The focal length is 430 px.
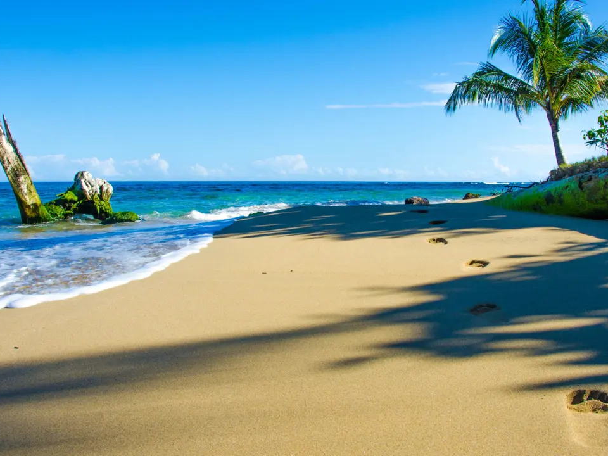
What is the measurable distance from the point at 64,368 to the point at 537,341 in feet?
7.68

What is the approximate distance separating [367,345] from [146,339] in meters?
1.26

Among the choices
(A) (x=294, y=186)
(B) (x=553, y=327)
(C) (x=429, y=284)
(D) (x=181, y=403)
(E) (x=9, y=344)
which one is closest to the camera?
(D) (x=181, y=403)

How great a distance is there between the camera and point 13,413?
1.82 meters

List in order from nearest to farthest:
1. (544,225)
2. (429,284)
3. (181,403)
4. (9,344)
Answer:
1. (181,403)
2. (9,344)
3. (429,284)
4. (544,225)

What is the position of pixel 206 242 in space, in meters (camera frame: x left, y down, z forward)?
(1.32, 0.20, 5.95)

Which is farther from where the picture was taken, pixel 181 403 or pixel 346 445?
pixel 181 403

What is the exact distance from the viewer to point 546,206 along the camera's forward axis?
21.2 feet

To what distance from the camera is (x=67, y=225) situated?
38.8 ft

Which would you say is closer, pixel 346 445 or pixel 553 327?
pixel 346 445

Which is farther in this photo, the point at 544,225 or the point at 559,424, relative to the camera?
the point at 544,225

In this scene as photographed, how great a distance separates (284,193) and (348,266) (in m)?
33.3

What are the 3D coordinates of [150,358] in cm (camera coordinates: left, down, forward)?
(78, 67, 224)

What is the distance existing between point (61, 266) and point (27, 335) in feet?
8.14

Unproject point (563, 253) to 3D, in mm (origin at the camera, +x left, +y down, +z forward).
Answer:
(-2370, 229, 3716)

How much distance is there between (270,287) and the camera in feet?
11.1

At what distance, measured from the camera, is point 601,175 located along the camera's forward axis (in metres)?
5.57

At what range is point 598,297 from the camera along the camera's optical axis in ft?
8.20

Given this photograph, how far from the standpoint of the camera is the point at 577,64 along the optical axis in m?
12.8

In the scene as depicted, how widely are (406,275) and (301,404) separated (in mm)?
1991

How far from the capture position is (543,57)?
12.6 m

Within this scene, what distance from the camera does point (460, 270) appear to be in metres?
3.49

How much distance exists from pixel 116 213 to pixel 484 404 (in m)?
13.4
